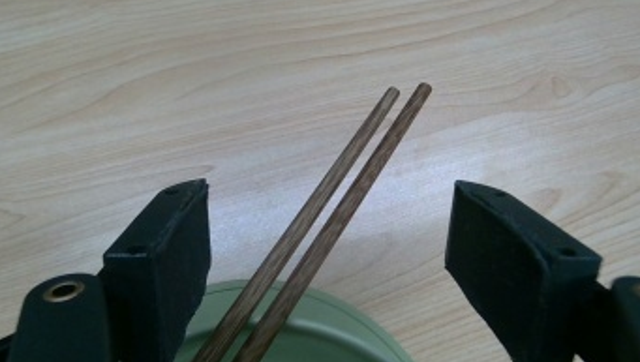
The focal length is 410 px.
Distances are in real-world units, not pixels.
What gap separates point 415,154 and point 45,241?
186 millimetres

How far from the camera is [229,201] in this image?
196mm

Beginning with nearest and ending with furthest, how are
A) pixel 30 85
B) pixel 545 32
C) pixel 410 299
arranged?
1. pixel 410 299
2. pixel 30 85
3. pixel 545 32

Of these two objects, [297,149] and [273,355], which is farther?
[297,149]

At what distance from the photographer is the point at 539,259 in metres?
0.07

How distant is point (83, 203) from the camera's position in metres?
0.19

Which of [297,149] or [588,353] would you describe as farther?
[297,149]

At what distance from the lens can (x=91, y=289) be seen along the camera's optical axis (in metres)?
0.06

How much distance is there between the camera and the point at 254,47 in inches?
9.34

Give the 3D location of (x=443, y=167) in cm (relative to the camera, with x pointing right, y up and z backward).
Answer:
(6.3, 0.7, -21.6)

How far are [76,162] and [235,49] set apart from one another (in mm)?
107

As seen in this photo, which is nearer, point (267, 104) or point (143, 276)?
point (143, 276)

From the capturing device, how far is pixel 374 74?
0.24m

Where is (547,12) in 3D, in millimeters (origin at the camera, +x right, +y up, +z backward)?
(144, 108, -271)

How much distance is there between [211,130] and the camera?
0.21 metres

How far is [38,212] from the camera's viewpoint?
0.599 ft

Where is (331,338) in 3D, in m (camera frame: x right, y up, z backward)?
(0.003, -0.043, -0.110)

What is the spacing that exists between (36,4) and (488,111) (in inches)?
10.88

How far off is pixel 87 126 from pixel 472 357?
216 mm

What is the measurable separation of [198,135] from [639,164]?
0.23m

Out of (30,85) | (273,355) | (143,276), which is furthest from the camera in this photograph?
(30,85)

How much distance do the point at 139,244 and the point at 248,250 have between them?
12.0 cm

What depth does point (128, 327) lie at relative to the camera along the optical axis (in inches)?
2.68
